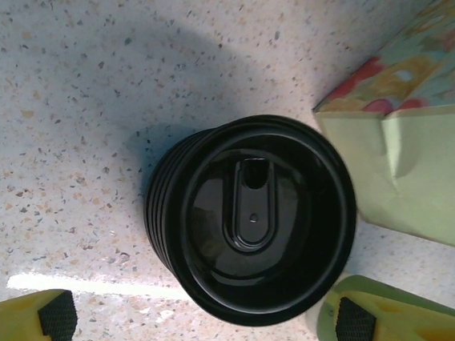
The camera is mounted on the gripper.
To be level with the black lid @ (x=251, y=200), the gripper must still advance 2.6in.
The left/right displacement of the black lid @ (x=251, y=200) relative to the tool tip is 0.9in right.
